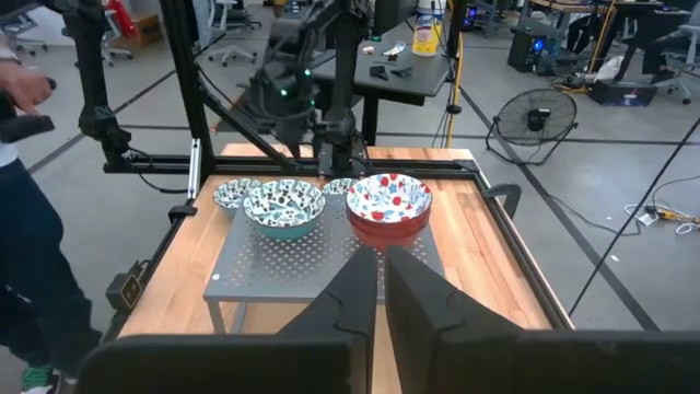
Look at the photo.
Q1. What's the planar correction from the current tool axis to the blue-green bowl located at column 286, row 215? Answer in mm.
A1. left by 100, down by 151

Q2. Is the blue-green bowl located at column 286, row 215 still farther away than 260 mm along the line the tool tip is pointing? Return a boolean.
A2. True

